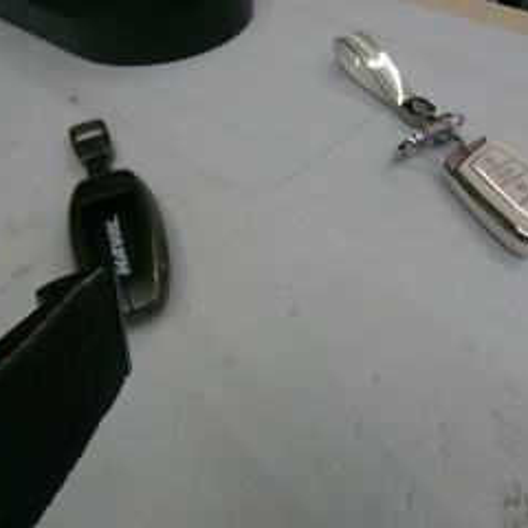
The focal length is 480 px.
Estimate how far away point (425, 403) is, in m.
0.169
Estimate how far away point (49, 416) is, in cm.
6.8
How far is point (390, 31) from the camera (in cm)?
34.7
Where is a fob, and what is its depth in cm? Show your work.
Location: (115, 221)
Opposite edges: (71, 217), (158, 215)
Span in the image = sqrt((158 - 71)**2 + (217 - 215)**2) = 87 px
Real span ~ 3.8 cm
Depth = focal length * real span / span in the image = 480 * 3.8 / 87 = 21.0 cm
